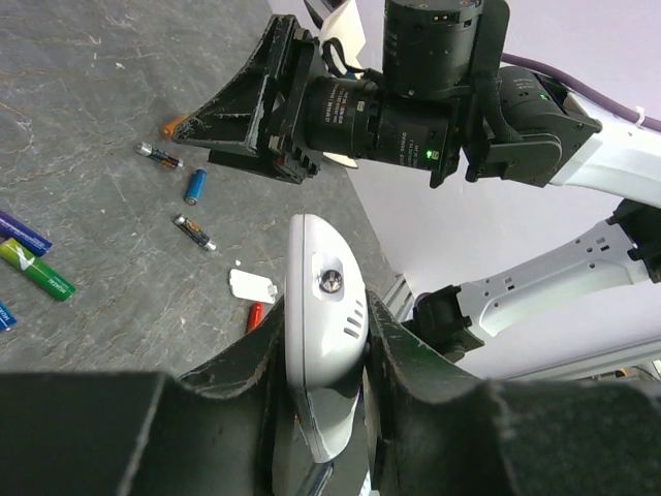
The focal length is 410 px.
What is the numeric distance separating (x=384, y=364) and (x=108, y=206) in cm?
26.9

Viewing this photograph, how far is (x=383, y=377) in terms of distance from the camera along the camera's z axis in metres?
0.090

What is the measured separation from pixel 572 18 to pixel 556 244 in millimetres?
390

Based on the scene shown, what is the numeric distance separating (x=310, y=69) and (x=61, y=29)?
20.2 cm

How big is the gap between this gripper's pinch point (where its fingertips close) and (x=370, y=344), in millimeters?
40

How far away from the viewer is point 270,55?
279mm

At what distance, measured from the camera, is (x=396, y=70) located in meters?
0.247

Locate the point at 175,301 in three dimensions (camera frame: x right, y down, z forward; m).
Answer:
(-0.123, 0.040, 0.307)

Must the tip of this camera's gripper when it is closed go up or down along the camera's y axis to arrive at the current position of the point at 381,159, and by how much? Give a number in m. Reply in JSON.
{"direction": "up", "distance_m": 0.086}

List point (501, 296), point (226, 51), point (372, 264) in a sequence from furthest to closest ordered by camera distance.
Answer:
1. point (372, 264)
2. point (226, 51)
3. point (501, 296)

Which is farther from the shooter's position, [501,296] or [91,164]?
[501,296]

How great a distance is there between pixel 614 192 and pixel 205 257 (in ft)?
1.162

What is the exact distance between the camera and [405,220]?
2.743 ft

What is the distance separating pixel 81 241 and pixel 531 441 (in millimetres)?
290

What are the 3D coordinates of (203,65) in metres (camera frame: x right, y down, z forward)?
(-0.159, -0.220, 0.482)

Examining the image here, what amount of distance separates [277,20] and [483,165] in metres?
0.176

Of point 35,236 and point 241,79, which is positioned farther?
point 241,79

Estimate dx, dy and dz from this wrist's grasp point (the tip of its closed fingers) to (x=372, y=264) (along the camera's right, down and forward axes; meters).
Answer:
(0.067, 0.008, 0.589)

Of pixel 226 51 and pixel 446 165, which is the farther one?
pixel 226 51

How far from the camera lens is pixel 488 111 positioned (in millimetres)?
262

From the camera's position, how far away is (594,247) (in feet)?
1.424

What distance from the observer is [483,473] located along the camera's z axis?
0.041 m

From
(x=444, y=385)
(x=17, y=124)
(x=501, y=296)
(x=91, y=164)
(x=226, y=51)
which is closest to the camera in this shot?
(x=444, y=385)

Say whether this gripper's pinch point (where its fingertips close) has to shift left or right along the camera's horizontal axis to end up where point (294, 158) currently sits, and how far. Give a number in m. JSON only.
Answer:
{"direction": "left", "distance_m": 0.029}

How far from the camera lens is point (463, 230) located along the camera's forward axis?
806 mm

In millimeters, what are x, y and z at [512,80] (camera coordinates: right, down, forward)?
(126, -121, 287)

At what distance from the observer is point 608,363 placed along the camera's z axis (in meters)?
0.759
